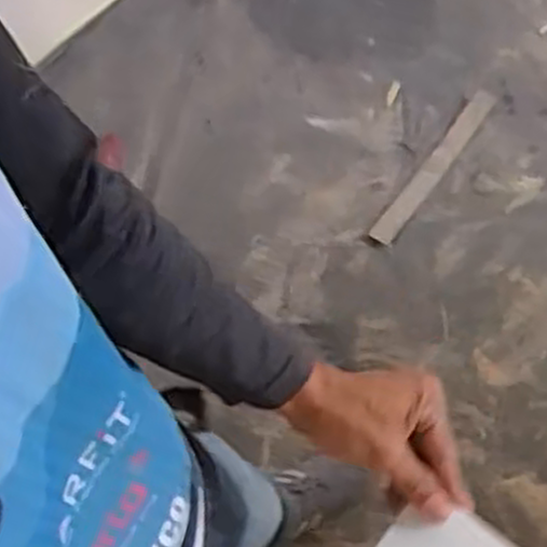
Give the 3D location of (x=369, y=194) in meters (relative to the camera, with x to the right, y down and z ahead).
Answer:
(0.179, -0.147, 1.607)

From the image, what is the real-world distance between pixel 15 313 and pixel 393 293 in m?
1.217

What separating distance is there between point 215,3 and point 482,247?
0.766m

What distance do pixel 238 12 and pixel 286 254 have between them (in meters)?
0.557

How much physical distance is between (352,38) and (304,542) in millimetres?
998

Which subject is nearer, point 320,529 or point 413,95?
point 320,529

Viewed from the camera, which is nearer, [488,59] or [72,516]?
[72,516]

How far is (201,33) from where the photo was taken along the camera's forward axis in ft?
5.873

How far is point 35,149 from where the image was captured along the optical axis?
1.417 feet

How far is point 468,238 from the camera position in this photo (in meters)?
1.540

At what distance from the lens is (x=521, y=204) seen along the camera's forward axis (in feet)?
5.088

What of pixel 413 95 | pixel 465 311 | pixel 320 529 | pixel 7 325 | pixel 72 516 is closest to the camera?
pixel 7 325

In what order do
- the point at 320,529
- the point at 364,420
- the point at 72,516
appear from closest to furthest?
1. the point at 72,516
2. the point at 364,420
3. the point at 320,529

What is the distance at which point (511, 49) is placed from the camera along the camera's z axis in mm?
1671

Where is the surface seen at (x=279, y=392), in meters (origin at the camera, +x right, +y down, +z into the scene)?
(0.005, 0.077, 0.567)

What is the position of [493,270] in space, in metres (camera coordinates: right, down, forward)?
(0.384, -0.006, 1.498)

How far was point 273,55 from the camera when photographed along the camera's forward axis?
1.742 metres

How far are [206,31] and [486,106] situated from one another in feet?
1.933

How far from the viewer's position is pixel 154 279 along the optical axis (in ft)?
1.721

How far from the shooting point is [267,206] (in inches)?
64.39

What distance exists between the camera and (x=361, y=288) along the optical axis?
60.02 inches

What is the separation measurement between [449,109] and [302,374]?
118.0 cm

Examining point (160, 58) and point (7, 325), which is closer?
point (7, 325)
